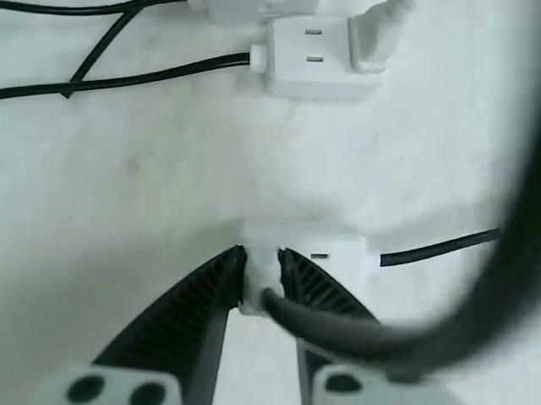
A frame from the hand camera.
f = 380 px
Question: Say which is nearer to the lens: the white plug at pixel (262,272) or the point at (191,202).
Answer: the white plug at pixel (262,272)

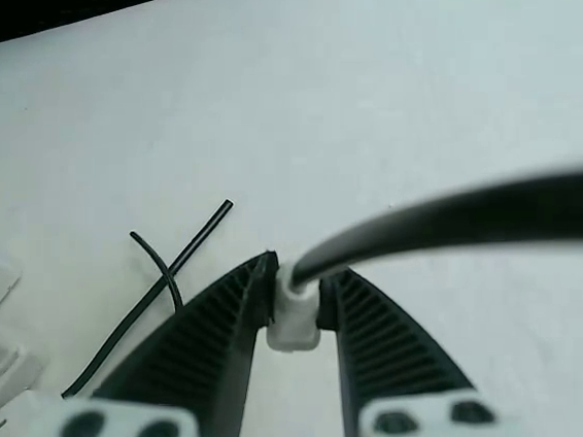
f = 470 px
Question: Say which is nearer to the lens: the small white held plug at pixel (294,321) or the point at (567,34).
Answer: the small white held plug at pixel (294,321)

